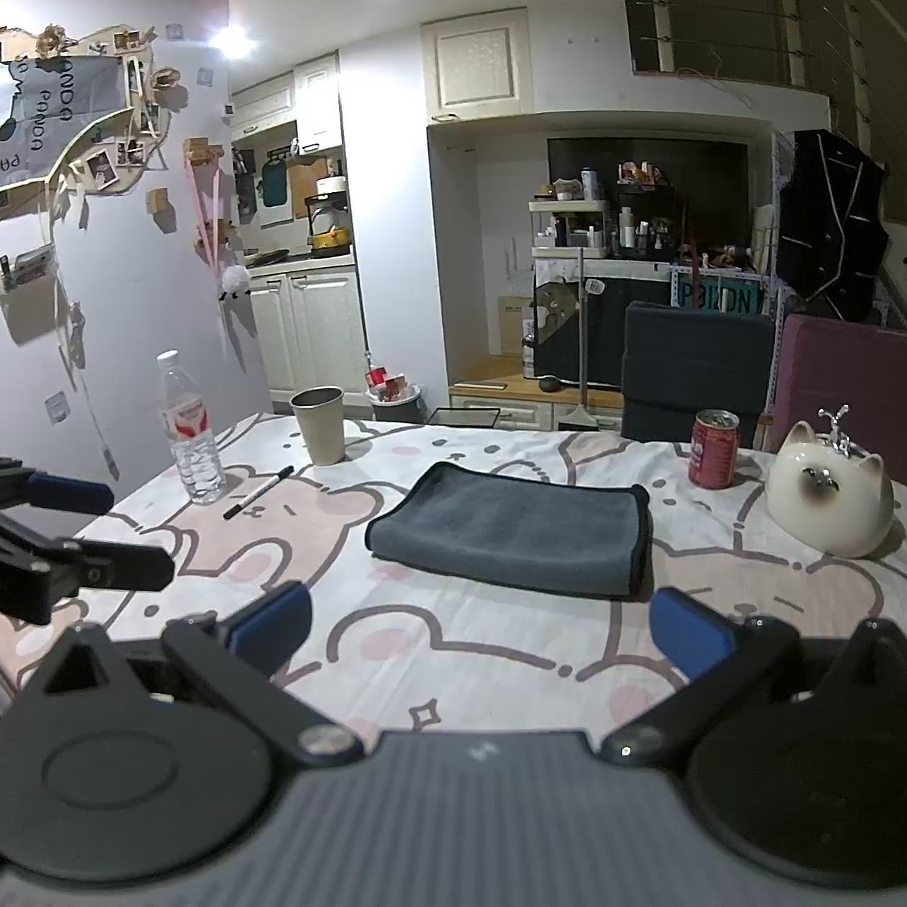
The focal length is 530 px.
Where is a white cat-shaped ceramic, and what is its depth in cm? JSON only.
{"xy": [828, 494], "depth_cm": 48.6}
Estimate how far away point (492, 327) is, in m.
2.83
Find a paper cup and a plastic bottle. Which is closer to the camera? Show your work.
Paper cup: at (318, 407), depth ≈ 72.4 cm
Plastic bottle: at (181, 401), depth ≈ 62.4 cm
Compare the depths: 62.4 < 72.4
Closer: plastic bottle
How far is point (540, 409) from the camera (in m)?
2.36
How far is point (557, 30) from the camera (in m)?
1.51
